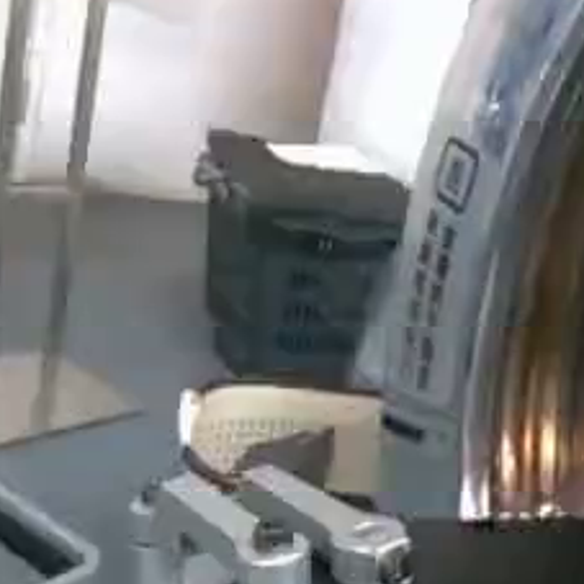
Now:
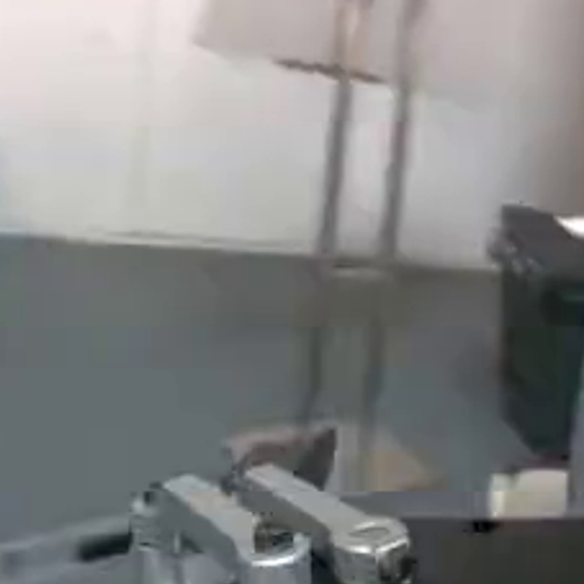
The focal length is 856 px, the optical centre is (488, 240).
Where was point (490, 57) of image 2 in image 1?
out of view
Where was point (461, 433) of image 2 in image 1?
[158, 363]
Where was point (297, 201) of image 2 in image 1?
out of view
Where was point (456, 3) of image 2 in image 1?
out of view
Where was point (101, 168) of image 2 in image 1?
out of view
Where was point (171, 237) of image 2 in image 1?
out of view
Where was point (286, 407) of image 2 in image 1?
out of view
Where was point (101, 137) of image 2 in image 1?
out of view
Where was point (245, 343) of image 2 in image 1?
out of view
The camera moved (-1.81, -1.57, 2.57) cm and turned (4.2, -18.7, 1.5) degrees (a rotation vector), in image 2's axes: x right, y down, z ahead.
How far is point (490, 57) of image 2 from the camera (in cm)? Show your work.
In image 1: out of view, so can't triangulate
Depth ≈ 152.1 cm
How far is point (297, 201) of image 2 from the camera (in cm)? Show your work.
In image 1: out of view, so can't triangulate
Depth ≈ 322.1 cm
